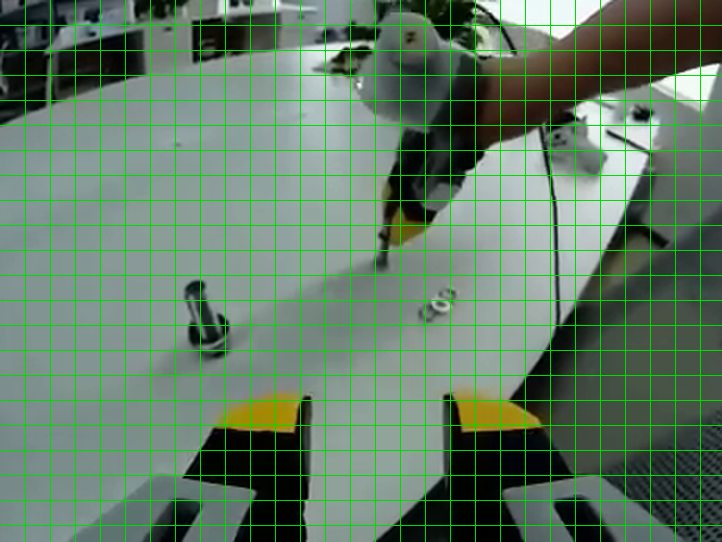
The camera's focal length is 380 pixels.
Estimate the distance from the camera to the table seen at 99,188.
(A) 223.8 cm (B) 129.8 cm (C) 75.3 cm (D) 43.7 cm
D
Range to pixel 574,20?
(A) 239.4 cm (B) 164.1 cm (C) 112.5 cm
B
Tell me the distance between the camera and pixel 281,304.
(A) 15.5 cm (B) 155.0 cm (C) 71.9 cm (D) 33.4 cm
D
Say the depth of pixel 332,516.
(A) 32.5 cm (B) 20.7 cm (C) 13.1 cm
B
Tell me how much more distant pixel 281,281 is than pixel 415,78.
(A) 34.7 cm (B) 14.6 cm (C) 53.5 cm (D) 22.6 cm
B
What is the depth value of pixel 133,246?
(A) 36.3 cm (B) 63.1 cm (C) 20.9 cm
A
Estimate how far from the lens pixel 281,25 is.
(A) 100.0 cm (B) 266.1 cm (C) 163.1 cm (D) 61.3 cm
B
